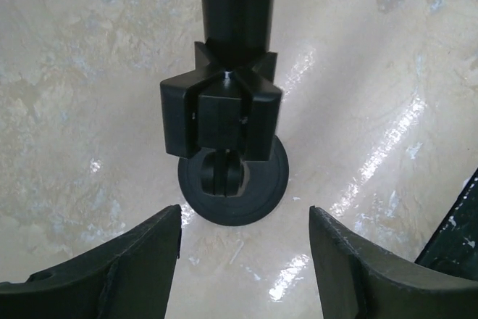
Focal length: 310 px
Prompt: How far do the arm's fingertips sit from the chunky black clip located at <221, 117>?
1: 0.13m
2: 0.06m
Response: 2

